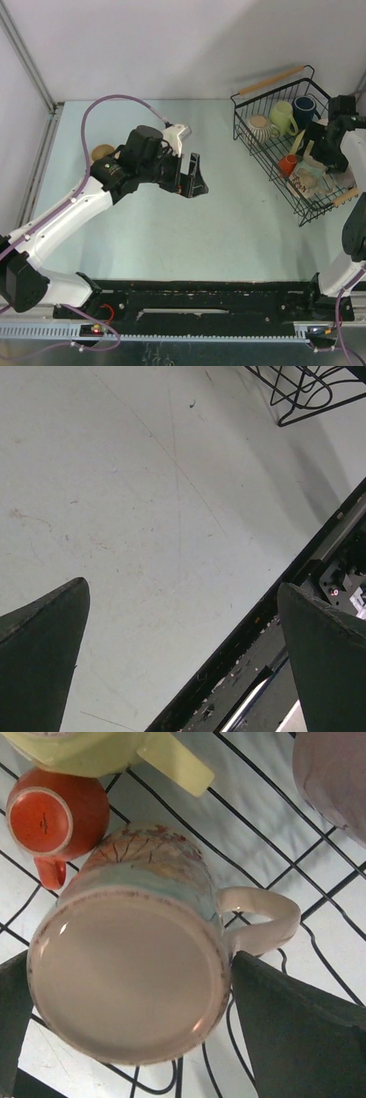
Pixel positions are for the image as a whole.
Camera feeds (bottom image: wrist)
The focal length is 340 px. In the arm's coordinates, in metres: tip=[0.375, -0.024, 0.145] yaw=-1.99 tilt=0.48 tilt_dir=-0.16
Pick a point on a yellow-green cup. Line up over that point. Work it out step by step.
Yellow-green cup: pixel (101, 747)
Going straight down, the gripper lands at: (134, 956)
Offset right in the picture ≈ -0.015 m
Offset up in the picture ≈ 0.084 m
Picture right, in the arm's axes = (cos(yaw), sin(yaw)) = (cos(-1.99), sin(-1.99)) = (-0.407, -0.913)
Picture up, in the arm's axes = (-sin(yaw), cos(yaw)) = (0.913, -0.407)
Move = offset right × picture right + offset up × picture up = -0.015 × (-0.407, -0.913) + 0.084 × (0.913, -0.407) = (0.083, -0.020) m
Goal = tip + move = (0.375, -0.024) + (0.083, -0.020) = (0.458, -0.044) m
Length of the move = √(0.083² + (-0.020)²) = 0.085 m
Lined up already (within 0.02 m)? 0.085 ≥ 0.02, so no
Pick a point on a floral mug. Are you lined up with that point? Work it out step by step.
Floral mug: pixel (132, 957)
Going straight down, the gripper lands at: (134, 956)
Offset right in the picture ≈ 0.003 m
Offset up in the picture ≈ 0.017 m
Picture right, in the arm's axes = (cos(yaw), sin(yaw)) = (cos(-1.99), sin(-1.99)) = (-0.407, -0.913)
Picture up, in the arm's axes = (-sin(yaw), cos(yaw)) = (0.913, -0.407)
Move = offset right × picture right + offset up × picture up = 0.003 × (-0.407, -0.913) + 0.017 × (0.913, -0.407) = (0.014, -0.010) m
Goal = tip + move = (0.375, -0.024) + (0.014, -0.010) = (0.389, -0.034) m
Length of the move = √(0.014² + (-0.010)²) = 0.017 m
Lined up (within 0.02 m)? 0.017 < 0.02, so yes
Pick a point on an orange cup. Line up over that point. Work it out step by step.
Orange cup: pixel (56, 813)
Going straight down, the gripper lands at: (134, 956)
Offset right in the picture ≈ -0.052 m
Offset up in the picture ≈ 0.052 m
Picture right, in the arm's axes = (cos(yaw), sin(yaw)) = (cos(-1.99), sin(-1.99)) = (-0.407, -0.913)
Picture up, in the arm's axes = (-sin(yaw), cos(yaw)) = (0.913, -0.407)
Move = offset right × picture right + offset up × picture up = -0.052 × (-0.407, -0.913) + 0.052 × (0.913, -0.407) = (0.069, 0.026) m
Goal = tip + move = (0.375, -0.024) + (0.069, 0.026) = (0.444, 0.002) m
Length of the move = √(0.069² + 0.026²) = 0.074 m
Lined up already (within 0.02 m)? 0.074 ≥ 0.02, so no
